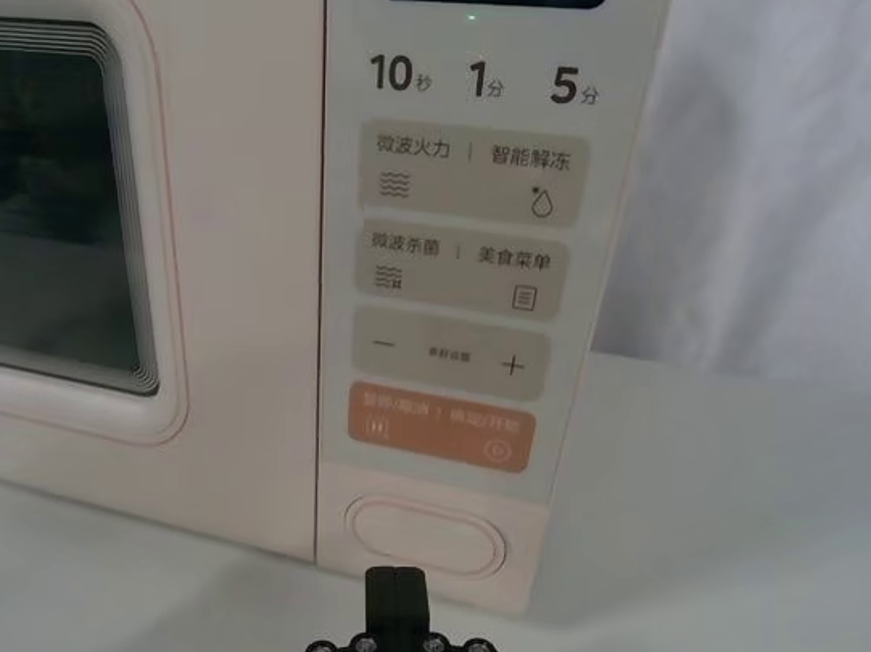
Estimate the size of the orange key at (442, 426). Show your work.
Real span ≈ 5.9 cm
Edges: (350, 409), (531, 444)
Apparent span = √((531 - 350)² + (444 - 409)²) = 184 px
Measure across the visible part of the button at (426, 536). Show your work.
Real span ≈ 5.6 cm
Edges: (347, 517), (502, 555)
Apparent span = √((502 - 347)² + (555 - 517)²) = 160 px
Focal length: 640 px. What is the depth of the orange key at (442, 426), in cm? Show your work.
Distance from the camera = focal length × real span / apparent span = 640 × 5.9 / 184 = 20.5 cm
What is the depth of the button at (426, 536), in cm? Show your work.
Distance from the camera = focal length × real span / apparent span = 640 × 5.6 / 160 = 22.4 cm
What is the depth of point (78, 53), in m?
0.18
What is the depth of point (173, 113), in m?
0.18
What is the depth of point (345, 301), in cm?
19.2
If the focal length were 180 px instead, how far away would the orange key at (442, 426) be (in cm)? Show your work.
Distance from the camera = focal length × real span / apparent span = 180 × 5.9 / 184 = 5.8 cm
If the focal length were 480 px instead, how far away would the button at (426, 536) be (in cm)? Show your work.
Distance from the camera = focal length × real span / apparent span = 480 × 5.6 / 160 = 16.8 cm
